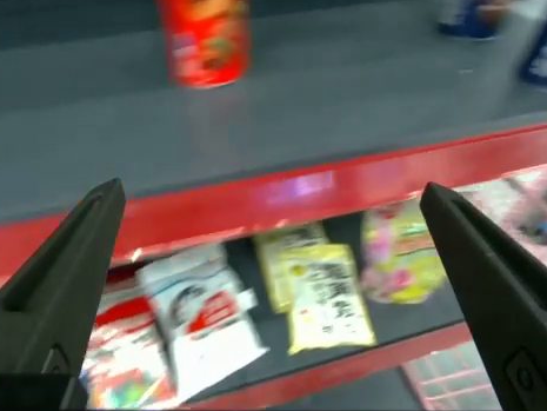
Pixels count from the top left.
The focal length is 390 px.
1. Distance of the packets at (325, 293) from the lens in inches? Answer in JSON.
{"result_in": 25.7}
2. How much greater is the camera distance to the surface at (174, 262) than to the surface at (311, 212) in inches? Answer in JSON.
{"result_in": 13.7}
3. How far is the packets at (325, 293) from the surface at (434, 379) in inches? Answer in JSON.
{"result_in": 22.2}
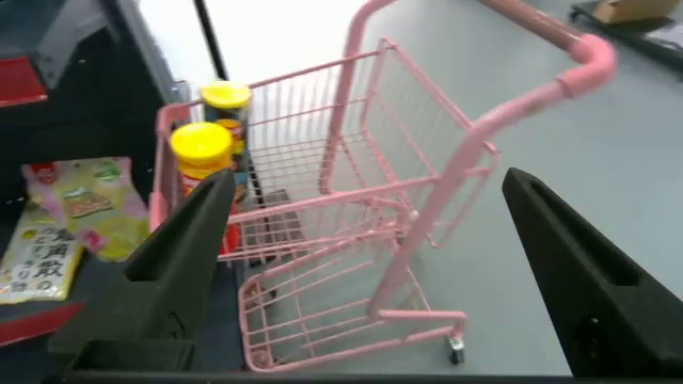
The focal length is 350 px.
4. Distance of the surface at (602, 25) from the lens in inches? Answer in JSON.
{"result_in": 91.1}
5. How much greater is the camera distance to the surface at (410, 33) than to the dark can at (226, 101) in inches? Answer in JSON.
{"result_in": 82.1}
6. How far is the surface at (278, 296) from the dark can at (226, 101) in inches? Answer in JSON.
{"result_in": 29.9}
